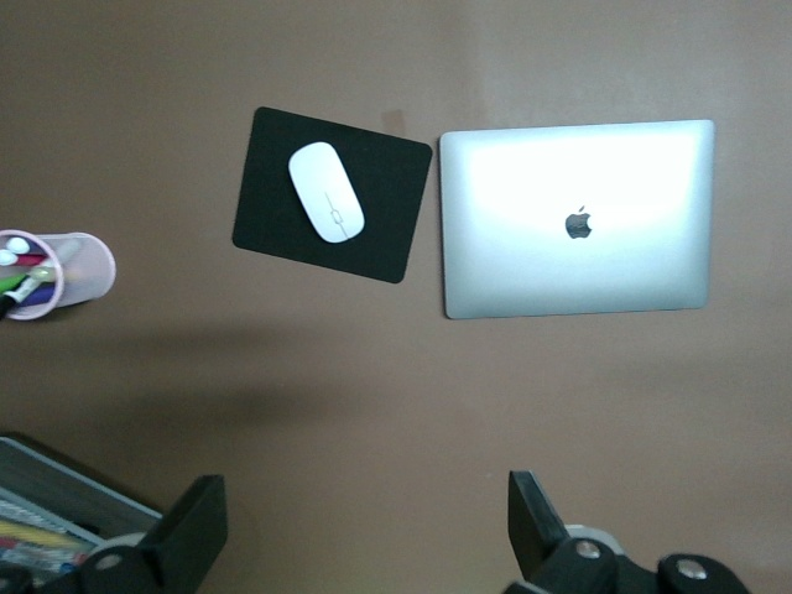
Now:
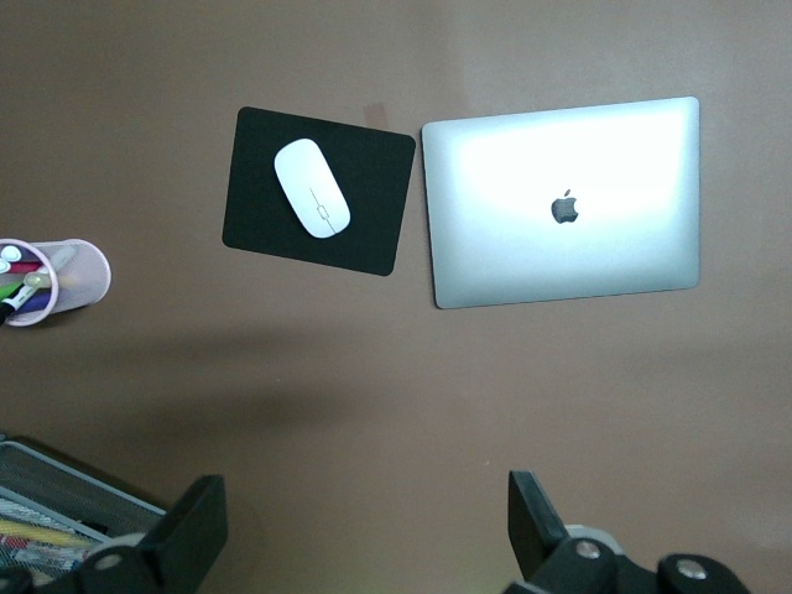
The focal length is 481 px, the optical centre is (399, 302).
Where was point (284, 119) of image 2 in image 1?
[301, 121]
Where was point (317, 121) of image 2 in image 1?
[334, 125]
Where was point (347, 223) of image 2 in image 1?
[360, 229]
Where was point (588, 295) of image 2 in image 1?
[597, 311]
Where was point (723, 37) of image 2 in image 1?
[740, 63]
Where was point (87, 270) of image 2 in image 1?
[91, 264]
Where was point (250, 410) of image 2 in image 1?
[252, 413]
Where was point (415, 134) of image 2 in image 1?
[432, 142]
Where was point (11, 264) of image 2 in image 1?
[18, 256]
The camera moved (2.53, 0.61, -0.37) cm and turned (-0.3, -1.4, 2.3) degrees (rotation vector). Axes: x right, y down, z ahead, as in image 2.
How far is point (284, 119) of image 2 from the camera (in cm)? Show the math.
Match in image 1: (301, 121)
Lens distortion: small
Corrected for the turn = (301, 121) rotated by (0.3, 1.4, -2.3) degrees = (306, 123)
Shift in x = 306 - 284 = 22 px
Pixels from centre = 306 - 399 = -93 px
Depth = (focal length × move right - pixels from centre × move ahead) / shift = (481 × 2.53 - (-93) × (-0.37)) / 22 = (1216.93 - 34.41) / 22 = 1182.52 / 22 = 53.8 cm
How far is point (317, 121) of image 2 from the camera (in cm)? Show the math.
Match in image 1: (334, 125)
Lens distortion: small
Corrected for the turn = (334, 125) rotated by (0.3, 1.4, -2.3) degrees = (339, 125)
Shift in x = 339 - 317 = 22 px
Pixels from centre = 339 - 399 = -60 px
Depth = (focal length × move right - pixels from centre × move ahead) / shift = (481 × 2.53 - (-60) × (-0.37)) / 22 = (1216.93 - 22.2) / 22 = 1194.73 / 22 = 54.3 cm
